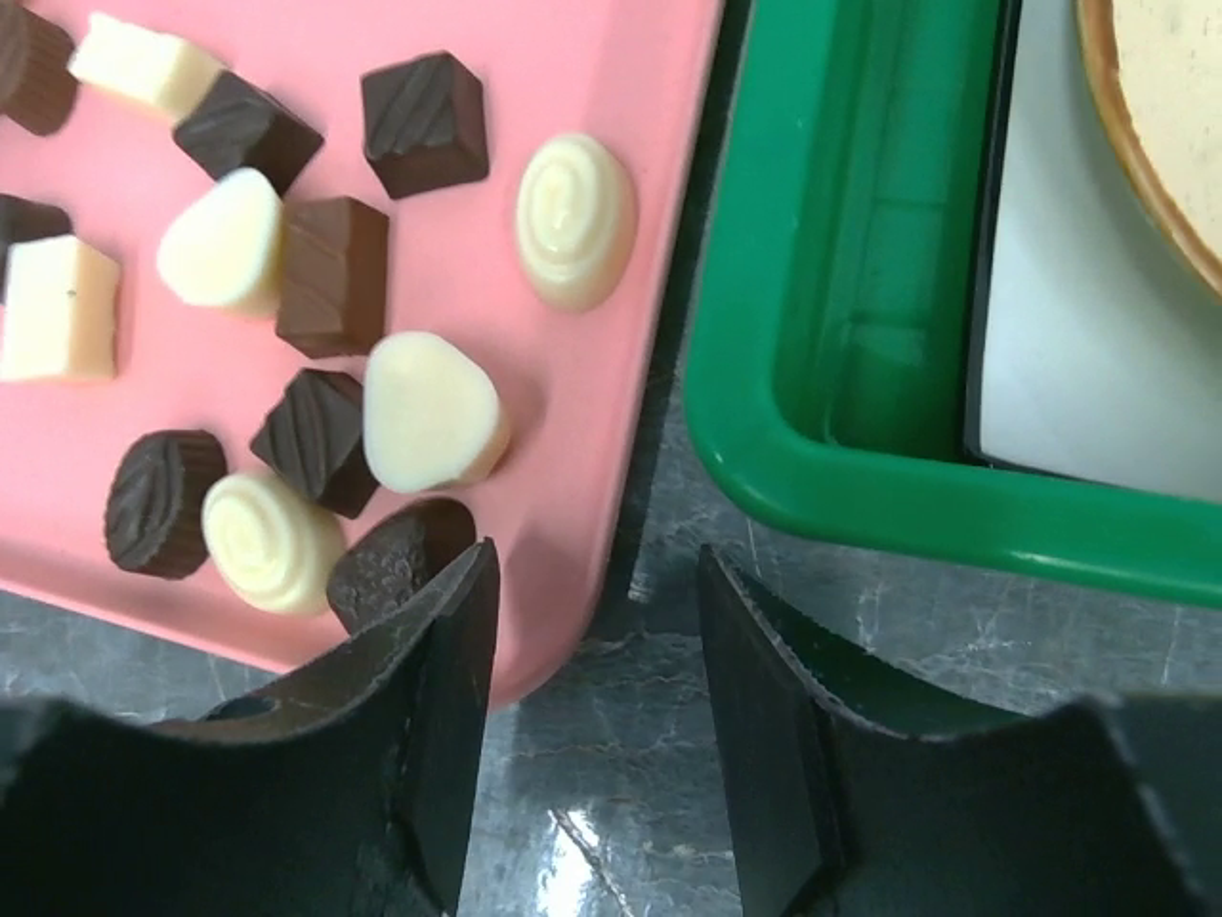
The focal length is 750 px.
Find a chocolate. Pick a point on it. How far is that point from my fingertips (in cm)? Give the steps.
Where the fingertips would meet: at (598, 565), depth ≈ 14.9 cm
Chocolate: at (436, 409), depth ≈ 15.2 cm
Forward = object depth − fingertip depth = 15.2 − 14.9 = 0.3 cm
Right of the fingertips ≈ -3.3 cm
Down from the fingertips ≈ -3.1 cm
Distance = √(forward² + right² + down²) = √(0.3² + (-3.3)² + (-3.1)²) = 4.5 cm
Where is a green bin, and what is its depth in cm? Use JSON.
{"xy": [841, 251], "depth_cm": 15.4}
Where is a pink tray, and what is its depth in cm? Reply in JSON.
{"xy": [631, 98], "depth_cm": 17.2}
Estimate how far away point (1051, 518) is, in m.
0.086
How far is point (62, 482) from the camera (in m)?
0.197
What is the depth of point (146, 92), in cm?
18.8
